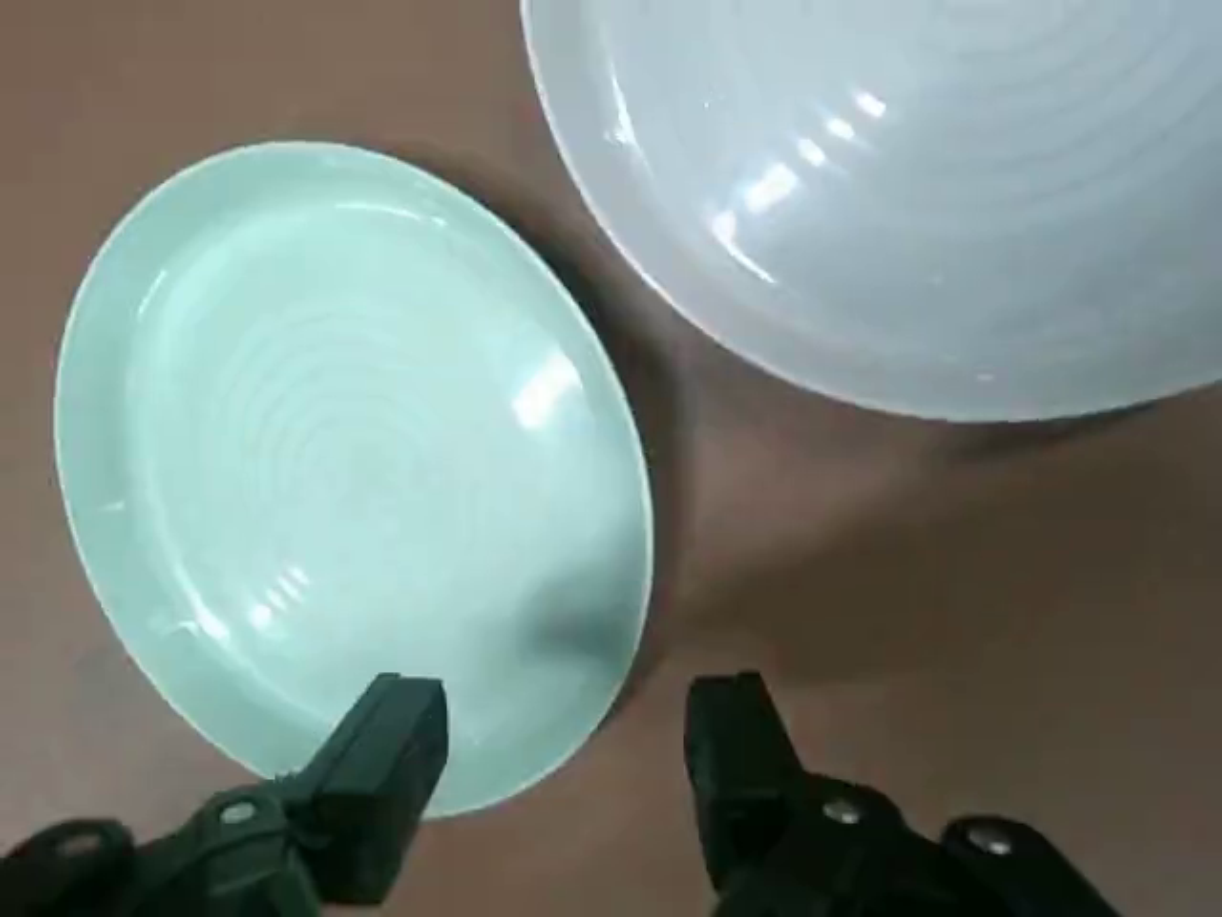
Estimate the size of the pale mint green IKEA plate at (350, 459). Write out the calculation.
Real size ≈ 18.4 cm
Opposite edges: (196, 164), (510, 793)
Size in pixels = sqrt((510 - 196)^2 + (793 - 164)^2) = 703 px
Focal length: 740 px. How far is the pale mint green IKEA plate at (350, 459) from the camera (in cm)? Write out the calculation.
Depth = focal length * real size / size in pixels = 740 * 18.4 / 703 = 19.4 cm
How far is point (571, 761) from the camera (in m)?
0.213
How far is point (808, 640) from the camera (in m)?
0.185
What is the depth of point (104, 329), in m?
0.214
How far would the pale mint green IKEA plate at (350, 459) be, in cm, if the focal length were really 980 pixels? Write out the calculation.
Depth = focal length * real size / size in pixels = 980 * 18.4 / 703 = 25.7 cm
